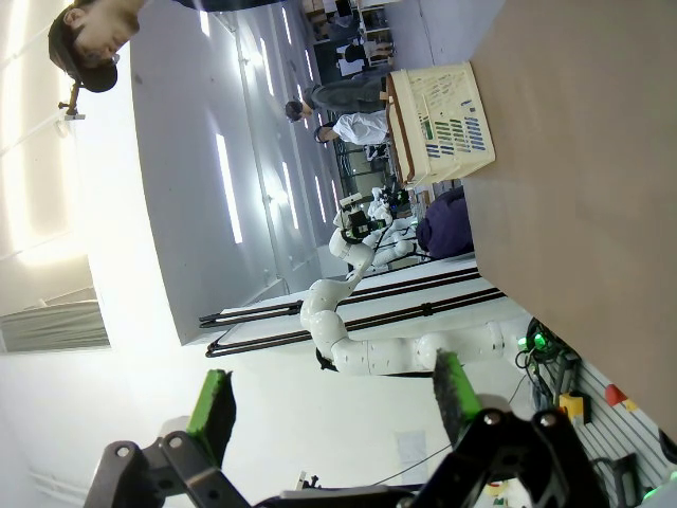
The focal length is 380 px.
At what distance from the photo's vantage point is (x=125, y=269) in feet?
7.785

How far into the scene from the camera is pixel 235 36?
4.061m

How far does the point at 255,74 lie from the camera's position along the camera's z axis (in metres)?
4.525

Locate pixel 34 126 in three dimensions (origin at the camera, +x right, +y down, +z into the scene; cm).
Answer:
(-301.4, -132.9, 270.4)

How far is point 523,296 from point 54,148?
4.020 meters

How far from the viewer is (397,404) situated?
1.936 meters

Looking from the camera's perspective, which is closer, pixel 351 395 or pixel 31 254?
pixel 351 395

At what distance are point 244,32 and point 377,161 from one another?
10.479 feet

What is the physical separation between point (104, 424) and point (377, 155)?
5640mm

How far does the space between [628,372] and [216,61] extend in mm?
4269

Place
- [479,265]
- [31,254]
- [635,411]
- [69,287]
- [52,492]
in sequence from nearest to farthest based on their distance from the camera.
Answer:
1. [635,411]
2. [479,265]
3. [52,492]
4. [31,254]
5. [69,287]

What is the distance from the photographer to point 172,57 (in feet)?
9.091

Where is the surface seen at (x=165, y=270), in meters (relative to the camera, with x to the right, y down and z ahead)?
(-1.178, 0.068, 2.410)

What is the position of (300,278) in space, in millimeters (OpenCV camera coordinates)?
(-472, 235, 4813)

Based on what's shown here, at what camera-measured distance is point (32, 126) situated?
2692 mm

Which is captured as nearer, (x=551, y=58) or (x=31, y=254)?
(x=551, y=58)

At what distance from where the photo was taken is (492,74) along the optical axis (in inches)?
26.99

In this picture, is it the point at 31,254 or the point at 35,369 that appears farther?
the point at 31,254

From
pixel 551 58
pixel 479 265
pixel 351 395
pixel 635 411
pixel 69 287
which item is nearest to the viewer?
pixel 551 58

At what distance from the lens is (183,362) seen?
92.51 inches

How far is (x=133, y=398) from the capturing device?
238.9 centimetres

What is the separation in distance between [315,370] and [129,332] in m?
1.496

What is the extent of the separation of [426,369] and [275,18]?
656.7 cm
